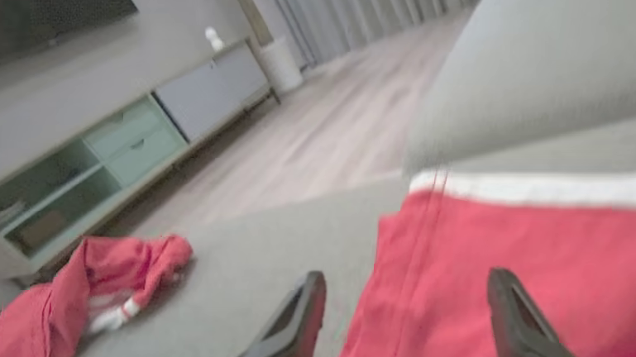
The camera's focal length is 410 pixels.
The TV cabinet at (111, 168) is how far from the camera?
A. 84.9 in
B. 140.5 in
A. 84.9 in

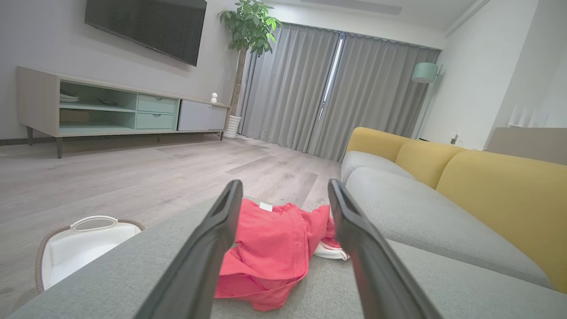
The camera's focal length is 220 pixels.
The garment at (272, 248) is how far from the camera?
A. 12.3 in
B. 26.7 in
A. 12.3 in

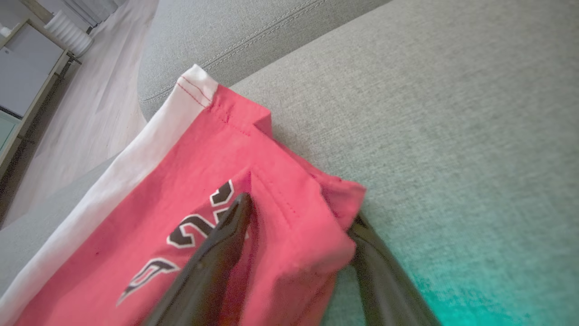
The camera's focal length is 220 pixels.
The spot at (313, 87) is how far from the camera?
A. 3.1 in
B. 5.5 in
B. 5.5 in

